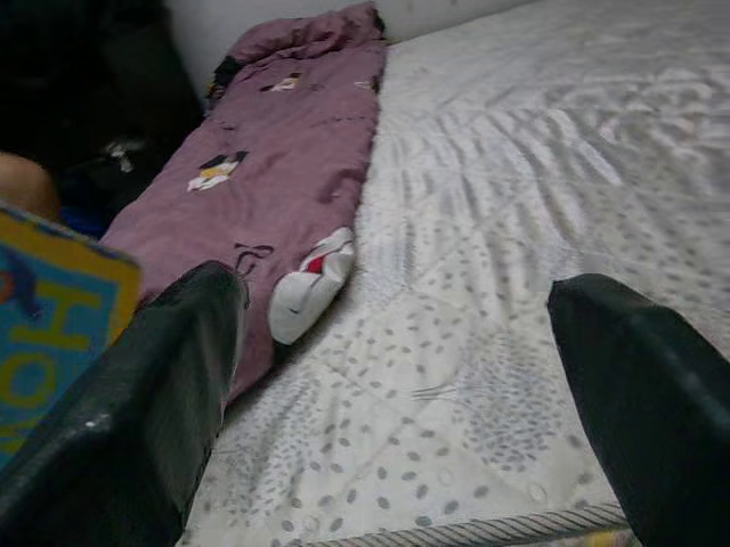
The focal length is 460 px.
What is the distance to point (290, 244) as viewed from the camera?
0.475m

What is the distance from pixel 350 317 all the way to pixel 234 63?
114.4 cm

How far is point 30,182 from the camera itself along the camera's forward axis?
0.882 m

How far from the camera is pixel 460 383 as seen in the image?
30.4 cm

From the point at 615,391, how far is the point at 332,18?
4.405ft

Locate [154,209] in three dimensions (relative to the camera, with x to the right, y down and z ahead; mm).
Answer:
(-321, -90, 703)

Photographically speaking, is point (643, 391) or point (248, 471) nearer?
point (643, 391)

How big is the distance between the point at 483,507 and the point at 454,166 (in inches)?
16.62

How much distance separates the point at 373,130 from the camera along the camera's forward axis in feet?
2.438

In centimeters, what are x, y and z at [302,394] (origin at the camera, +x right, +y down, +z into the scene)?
(-4.6, 9.1, 33.4)

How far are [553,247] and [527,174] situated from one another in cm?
14.3

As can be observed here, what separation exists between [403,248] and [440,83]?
0.537 m

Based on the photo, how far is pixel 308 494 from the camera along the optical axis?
271 mm

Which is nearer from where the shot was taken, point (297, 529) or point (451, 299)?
point (297, 529)

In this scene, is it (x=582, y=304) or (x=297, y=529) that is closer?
(x=582, y=304)

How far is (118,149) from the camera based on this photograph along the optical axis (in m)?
1.143

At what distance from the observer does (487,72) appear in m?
0.848

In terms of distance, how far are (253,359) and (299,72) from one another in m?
0.986

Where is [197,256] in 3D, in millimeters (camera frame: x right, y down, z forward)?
(-187, -13, 515)

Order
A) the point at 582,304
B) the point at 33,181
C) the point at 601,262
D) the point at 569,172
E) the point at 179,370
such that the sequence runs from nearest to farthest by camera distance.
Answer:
the point at 179,370
the point at 582,304
the point at 601,262
the point at 569,172
the point at 33,181

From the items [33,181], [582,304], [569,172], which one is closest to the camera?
[582,304]

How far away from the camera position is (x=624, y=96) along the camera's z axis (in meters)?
0.602

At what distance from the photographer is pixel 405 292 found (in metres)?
0.402
